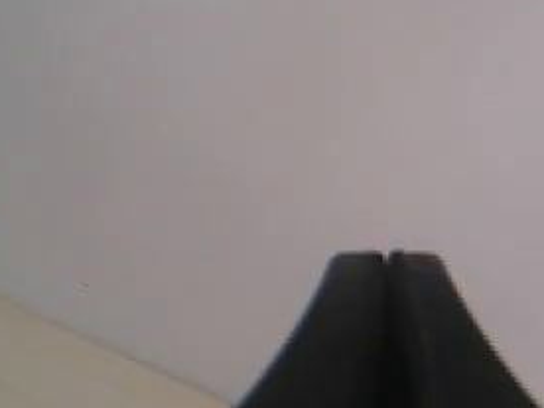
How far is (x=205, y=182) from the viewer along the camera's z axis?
2.222ft

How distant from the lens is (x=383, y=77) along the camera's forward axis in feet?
2.140

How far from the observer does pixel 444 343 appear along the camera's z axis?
0.307ft

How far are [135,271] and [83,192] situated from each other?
2.57 inches

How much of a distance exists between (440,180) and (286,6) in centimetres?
16.2

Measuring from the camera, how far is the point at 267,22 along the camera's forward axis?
642 mm

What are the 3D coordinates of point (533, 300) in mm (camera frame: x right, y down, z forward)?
(188, 70, 700)

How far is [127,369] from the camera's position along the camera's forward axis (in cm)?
71.2

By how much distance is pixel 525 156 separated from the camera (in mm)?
667

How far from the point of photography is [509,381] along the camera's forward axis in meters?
0.086

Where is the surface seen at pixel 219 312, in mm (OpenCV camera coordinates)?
(-35, 74, 707)

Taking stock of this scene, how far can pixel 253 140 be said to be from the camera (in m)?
0.668

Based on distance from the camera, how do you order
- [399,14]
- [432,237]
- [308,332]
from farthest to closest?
[432,237]
[399,14]
[308,332]

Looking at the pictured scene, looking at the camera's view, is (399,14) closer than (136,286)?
Yes

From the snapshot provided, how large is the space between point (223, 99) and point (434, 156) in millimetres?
151

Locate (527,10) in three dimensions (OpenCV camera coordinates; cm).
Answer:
(17.3, -13.0, 63.5)

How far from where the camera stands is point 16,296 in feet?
2.302

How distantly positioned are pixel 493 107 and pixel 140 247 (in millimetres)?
261

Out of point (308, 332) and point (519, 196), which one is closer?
point (308, 332)

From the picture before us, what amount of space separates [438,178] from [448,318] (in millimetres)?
582

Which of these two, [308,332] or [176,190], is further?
[176,190]

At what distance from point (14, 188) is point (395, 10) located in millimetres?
280

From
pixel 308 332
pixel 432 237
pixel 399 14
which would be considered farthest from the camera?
pixel 432 237
